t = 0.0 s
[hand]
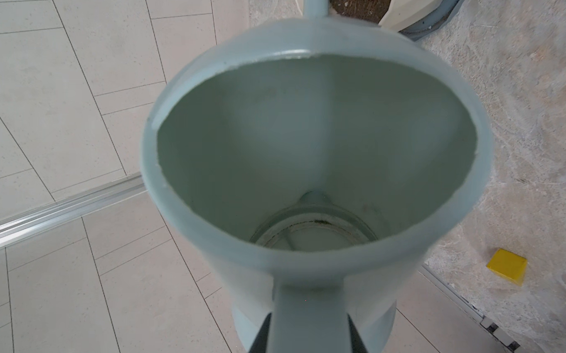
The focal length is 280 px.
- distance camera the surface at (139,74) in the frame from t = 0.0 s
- approx. 57.1cm
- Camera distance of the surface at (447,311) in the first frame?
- approx. 44.2cm
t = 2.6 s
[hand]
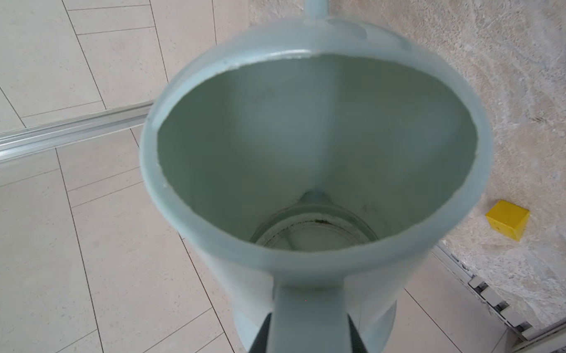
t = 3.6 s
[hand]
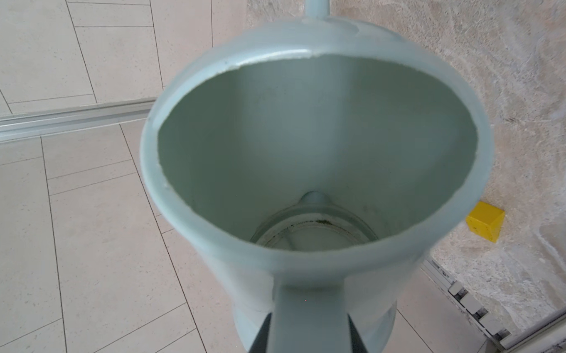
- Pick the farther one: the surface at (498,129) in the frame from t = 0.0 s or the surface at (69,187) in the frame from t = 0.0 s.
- the surface at (69,187) in the frame from t = 0.0 s
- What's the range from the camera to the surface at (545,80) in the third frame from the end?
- approx. 23.2cm
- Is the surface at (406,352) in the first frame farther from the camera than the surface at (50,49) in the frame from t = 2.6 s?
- no
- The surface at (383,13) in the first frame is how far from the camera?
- approx. 25.2cm
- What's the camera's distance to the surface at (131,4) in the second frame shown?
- approx. 52.3cm
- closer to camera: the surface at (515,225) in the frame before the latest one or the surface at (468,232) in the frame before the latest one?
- the surface at (515,225) in the frame before the latest one
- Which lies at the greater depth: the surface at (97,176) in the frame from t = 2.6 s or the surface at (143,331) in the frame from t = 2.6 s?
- the surface at (97,176) in the frame from t = 2.6 s
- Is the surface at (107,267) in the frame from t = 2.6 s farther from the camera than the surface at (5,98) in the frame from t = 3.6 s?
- no
